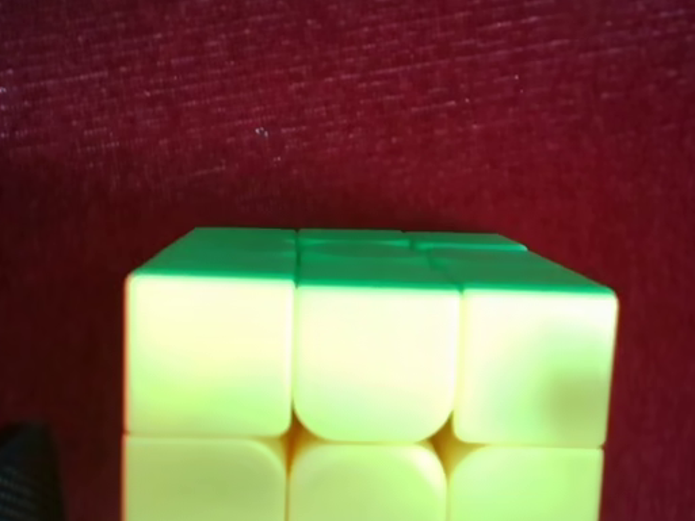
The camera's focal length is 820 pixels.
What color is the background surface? It is a deep red with a slightly textured, fabric-like look.
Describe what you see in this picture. A puzzle cube with a bright yellow side facing the camera and a green side on top sits against a dark red surface. The cube is cut off by the bottom of the picture. Part of a dark object shows in the lower left corner.
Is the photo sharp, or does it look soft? It looks rather soft and slightly blurry, especially in the background.
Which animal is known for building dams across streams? Beavers are known for building dams across streams.
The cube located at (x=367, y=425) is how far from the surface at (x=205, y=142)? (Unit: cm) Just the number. 6.4
